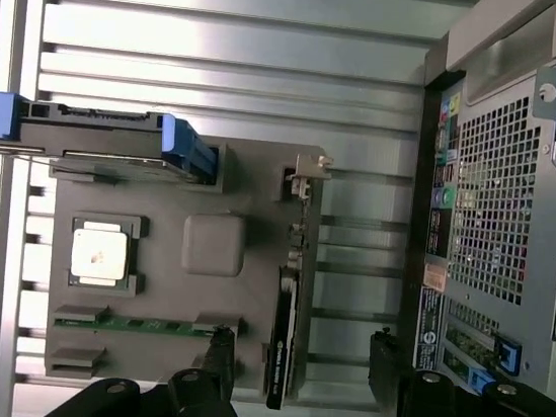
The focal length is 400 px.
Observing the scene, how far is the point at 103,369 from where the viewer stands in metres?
0.33

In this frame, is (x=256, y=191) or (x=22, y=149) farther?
(x=256, y=191)

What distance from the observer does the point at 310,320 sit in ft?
1.10

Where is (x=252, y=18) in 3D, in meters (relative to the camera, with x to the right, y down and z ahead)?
(-0.021, -0.159, 0.337)

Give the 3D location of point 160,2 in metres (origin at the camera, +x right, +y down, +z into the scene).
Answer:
(-0.098, -0.172, 0.337)

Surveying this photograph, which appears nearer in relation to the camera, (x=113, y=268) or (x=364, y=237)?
(x=113, y=268)

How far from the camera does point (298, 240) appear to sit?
261 millimetres

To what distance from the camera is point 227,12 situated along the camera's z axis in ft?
1.11

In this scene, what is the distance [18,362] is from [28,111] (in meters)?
0.26

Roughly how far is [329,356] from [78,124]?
26.7 cm

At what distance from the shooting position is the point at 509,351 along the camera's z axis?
0.660ft

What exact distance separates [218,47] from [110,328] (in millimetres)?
242

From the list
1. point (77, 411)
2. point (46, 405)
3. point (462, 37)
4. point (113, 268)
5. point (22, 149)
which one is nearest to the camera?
point (77, 411)

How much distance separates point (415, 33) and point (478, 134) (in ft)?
0.42

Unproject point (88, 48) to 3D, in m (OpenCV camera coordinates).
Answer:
(-0.159, -0.134, 0.337)

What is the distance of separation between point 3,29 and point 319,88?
268mm

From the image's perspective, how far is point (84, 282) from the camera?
1.035 feet

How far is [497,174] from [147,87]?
0.898 ft

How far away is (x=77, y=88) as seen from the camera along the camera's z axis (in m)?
0.34

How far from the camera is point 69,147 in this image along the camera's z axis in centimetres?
18.0

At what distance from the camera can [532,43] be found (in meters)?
0.23

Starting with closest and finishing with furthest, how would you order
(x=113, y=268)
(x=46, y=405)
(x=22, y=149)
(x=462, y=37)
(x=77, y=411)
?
(x=77, y=411) < (x=22, y=149) < (x=462, y=37) < (x=113, y=268) < (x=46, y=405)

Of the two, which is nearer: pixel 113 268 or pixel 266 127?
pixel 113 268
